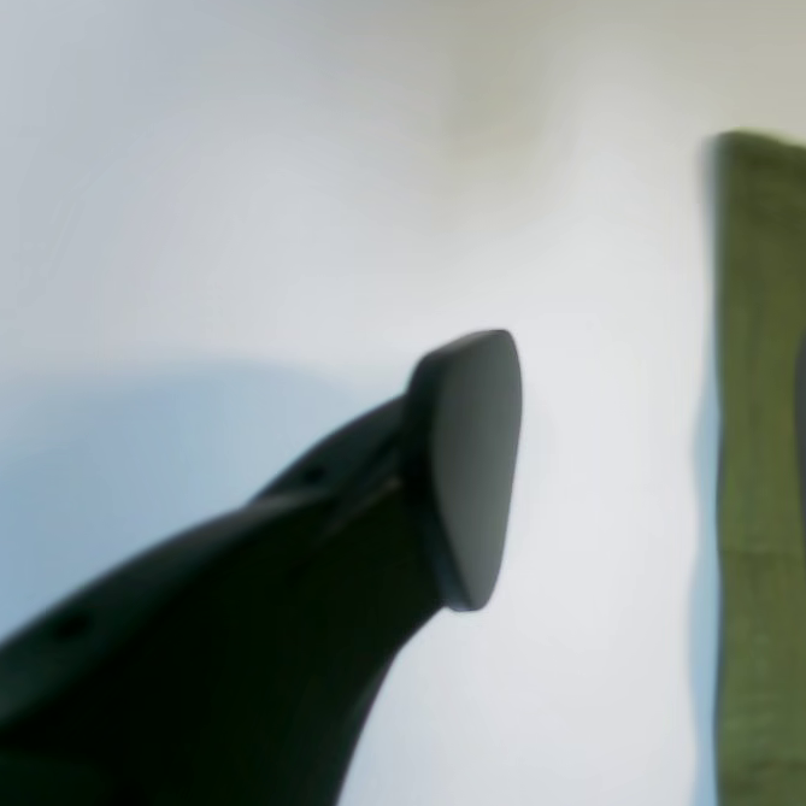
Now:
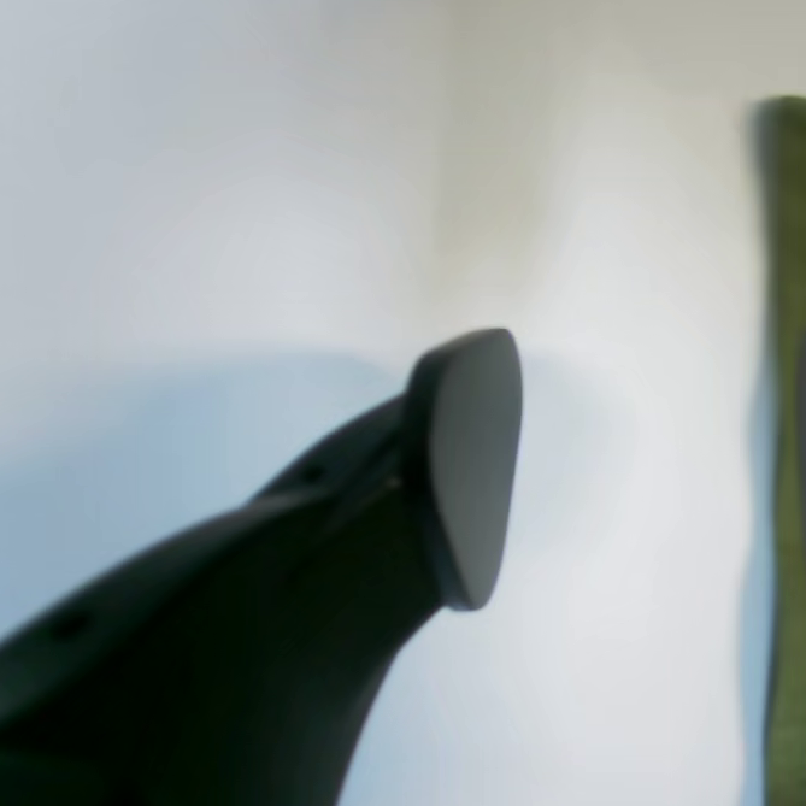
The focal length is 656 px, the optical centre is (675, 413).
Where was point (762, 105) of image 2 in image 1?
[714, 140]
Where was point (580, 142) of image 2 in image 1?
[538, 175]
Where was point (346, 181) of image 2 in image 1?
[317, 214]
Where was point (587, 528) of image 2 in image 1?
[547, 535]
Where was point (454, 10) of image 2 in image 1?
[418, 51]
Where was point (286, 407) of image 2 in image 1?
[262, 427]
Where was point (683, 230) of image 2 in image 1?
[636, 256]
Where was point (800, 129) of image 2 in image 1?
[749, 162]
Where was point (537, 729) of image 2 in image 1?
[502, 722]
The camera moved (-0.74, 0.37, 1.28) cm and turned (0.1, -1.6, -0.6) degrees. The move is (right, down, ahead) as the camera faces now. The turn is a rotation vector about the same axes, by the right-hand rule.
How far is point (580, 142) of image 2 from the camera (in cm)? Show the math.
Match in image 1: (538, 175)
Lens distortion: small
Without the rotation = (538, 175) rotated by (-0.1, 1.6, 0.6) degrees = (560, 176)
Shift in y = 176 − 142 = 34 px
Pixels from centre = 176 − 413 = -237 px
Depth = (focal length × move down − pixels from centre × move ahead) / shift = (656 × 0.37 − (-237) × 1.28) / 34 = (242.72 − (-303.36)) / 34 = 546.08 / 34 = 16.1 cm
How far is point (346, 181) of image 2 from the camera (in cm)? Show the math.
Match in image 1: (317, 214)
Lens distortion: small
Without the rotation = (317, 214) rotated by (-0.1, 1.6, 0.6) degrees = (343, 215)
Shift in y = 215 − 181 = 34 px
Pixels from centre = 215 − 413 = -198 px
Depth = (focal length × move down − pixels from centre × move ahead) / shift = (656 × 0.37 − (-198) × 1.28) / 34 = (242.72 − (-253.44)) / 34 = 496.16 / 34 = 14.6 cm
